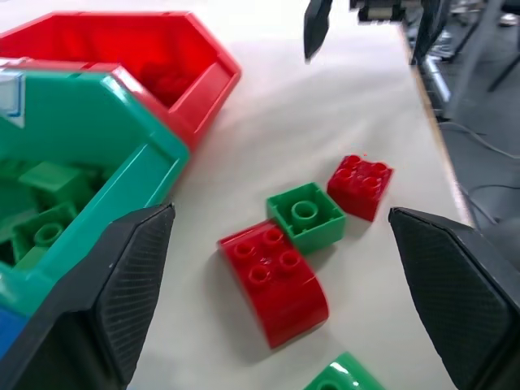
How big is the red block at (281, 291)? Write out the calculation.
True size ≈ 5.8 cm
Edge pixels: (250, 228), (303, 333)
Apparent size = √((303 - 250)² + (333 - 228)²) = 118 px
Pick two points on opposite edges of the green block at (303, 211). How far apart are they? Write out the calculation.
True size ≈ 3.8 cm
Edge pixels: (285, 191), (332, 243)
Apparent size = √((332 - 285)² + (243 - 191)²) = 70 px
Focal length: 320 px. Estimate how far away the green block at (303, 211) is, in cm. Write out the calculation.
Depth = focal length · true size / apparent size = 320 · 3.8 / 70 = 17.4 cm
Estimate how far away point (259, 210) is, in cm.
19.8
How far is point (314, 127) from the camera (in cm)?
26.1
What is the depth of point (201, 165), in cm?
23.4
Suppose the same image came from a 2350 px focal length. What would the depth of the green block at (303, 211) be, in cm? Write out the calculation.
Depth = focal length · true size / apparent size = 2350 · 3.8 / 70 = 127.6 cm
